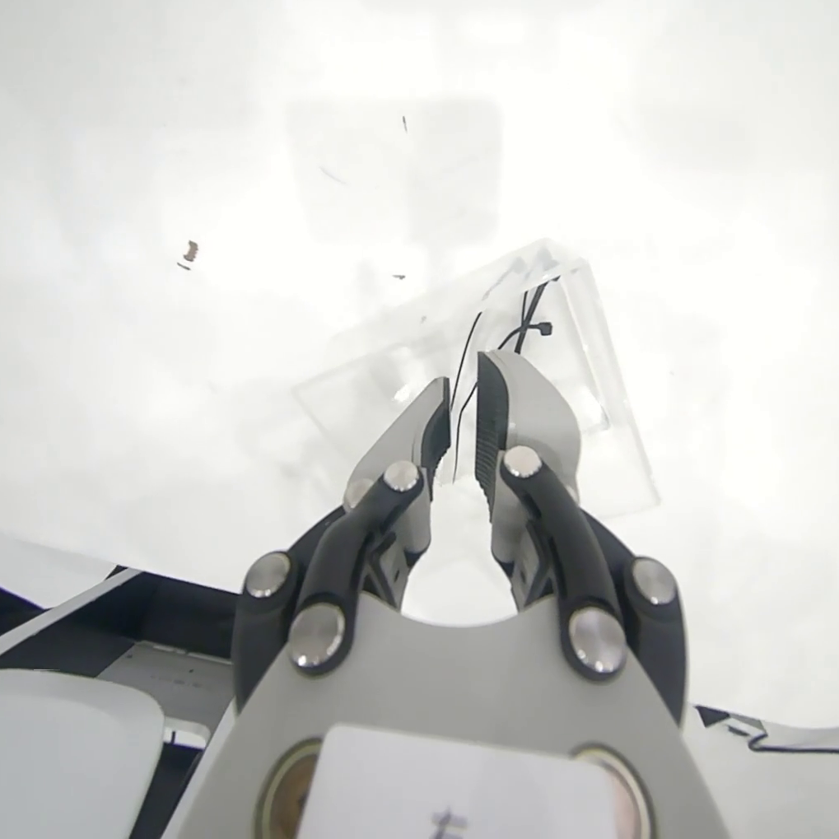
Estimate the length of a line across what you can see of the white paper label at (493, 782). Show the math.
True span ≈ 3.5 cm
Endpoints: (313, 782), (610, 782)
Span in the image = 610 - 313 = 297 px
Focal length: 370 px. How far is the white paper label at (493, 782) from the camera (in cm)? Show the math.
Depth = focal length × true span / span in the image = 370 × 3.5 / 297 = 4.4 cm
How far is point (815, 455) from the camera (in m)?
0.17
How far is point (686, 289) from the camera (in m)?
0.14
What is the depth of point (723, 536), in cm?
19.1
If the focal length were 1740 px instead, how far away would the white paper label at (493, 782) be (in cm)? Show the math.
Depth = focal length × true span / span in the image = 1740 × 3.5 / 297 = 20.5 cm
